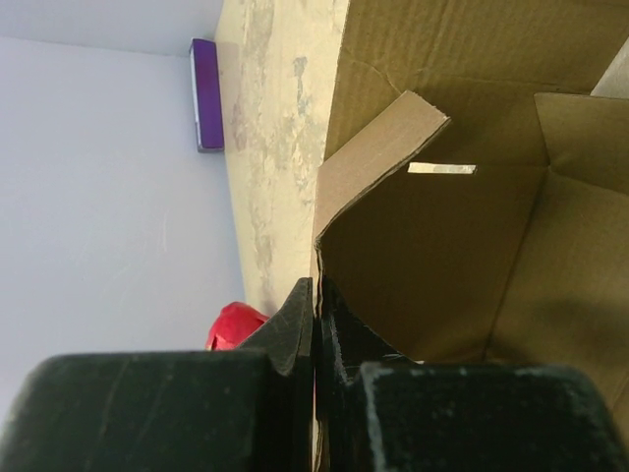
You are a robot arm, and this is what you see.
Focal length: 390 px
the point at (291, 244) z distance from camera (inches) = 17.5
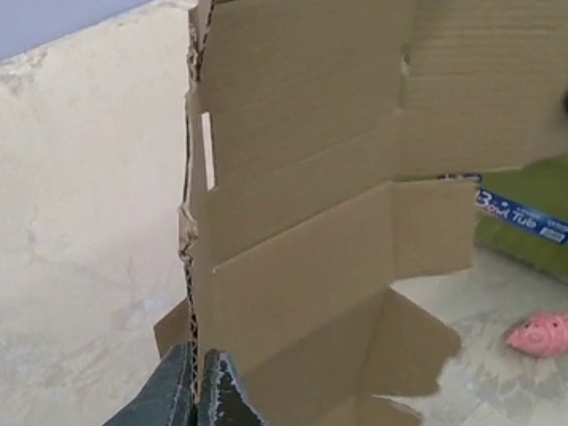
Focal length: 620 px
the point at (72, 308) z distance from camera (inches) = 20.3
